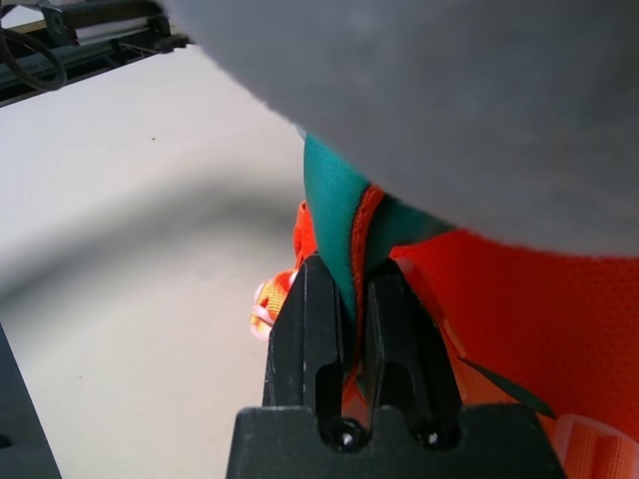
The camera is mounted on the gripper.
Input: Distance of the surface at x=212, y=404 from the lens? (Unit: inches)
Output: 10.0 in
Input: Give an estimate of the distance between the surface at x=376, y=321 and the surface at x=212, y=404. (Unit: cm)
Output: 20.3 cm
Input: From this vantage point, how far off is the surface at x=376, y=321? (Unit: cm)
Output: 9.0 cm
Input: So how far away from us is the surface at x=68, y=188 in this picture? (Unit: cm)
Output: 43.8 cm
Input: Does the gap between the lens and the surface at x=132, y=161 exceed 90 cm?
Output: no
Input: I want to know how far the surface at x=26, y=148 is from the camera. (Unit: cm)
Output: 50.4 cm
